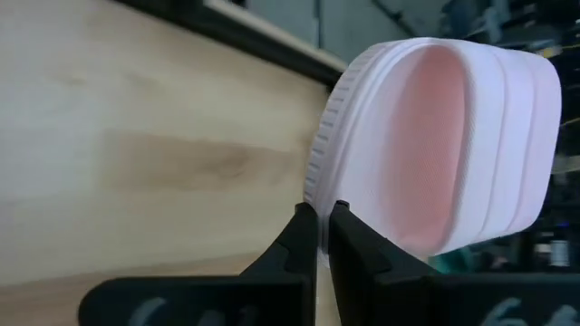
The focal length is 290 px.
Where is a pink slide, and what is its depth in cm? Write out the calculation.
Location: (433, 144)
Endpoints: (427, 255), (437, 39)
Apparent span = √((437 − 427)² + (255 − 39)²) = 216 px
Physical span ≈ 8.8 cm
Distance = focal length × physical span ÷ apparent span = 290 × 8.8 ÷ 216 = 11.8 cm
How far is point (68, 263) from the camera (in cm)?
18.6
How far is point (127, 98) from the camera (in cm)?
21.8
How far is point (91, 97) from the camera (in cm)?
20.2
